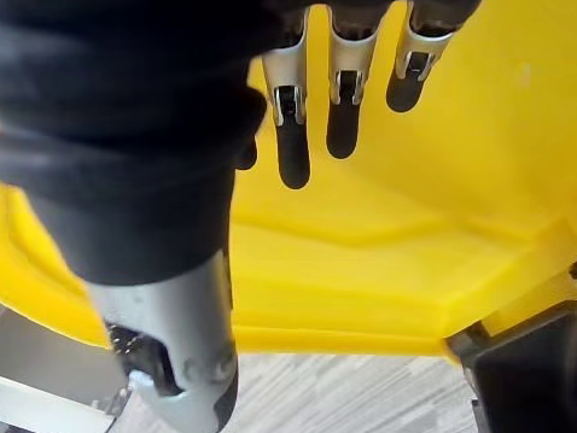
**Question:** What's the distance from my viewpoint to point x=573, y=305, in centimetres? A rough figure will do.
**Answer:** 23 cm

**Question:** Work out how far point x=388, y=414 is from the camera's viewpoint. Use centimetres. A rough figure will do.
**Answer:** 80 cm

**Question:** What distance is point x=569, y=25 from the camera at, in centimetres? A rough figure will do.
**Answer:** 16 cm

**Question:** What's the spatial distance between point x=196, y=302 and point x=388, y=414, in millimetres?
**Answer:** 878 mm

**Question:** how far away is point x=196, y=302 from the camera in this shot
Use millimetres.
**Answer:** 60 mm

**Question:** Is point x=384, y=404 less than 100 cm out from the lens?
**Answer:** yep

